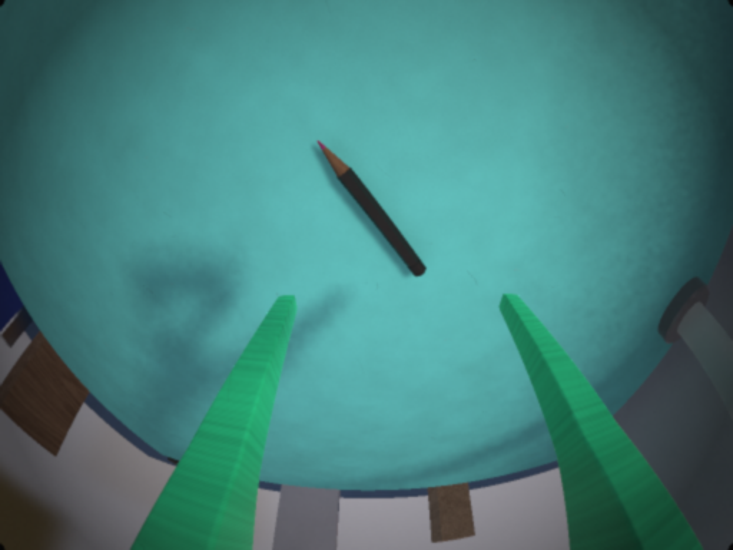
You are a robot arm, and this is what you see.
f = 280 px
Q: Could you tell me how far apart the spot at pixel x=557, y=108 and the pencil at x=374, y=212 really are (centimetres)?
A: The distance is about 11.7 cm.
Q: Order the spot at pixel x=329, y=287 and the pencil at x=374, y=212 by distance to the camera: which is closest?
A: The pencil at x=374, y=212 is the nearer one.
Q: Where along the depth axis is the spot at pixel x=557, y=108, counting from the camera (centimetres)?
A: It's roughly 10.6 cm from the lens.
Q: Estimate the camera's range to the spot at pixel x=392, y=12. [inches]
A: 3.4 in from the camera.
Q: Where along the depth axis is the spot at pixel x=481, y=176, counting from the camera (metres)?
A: It's about 0.132 m away.
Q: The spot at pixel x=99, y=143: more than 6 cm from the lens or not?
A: yes
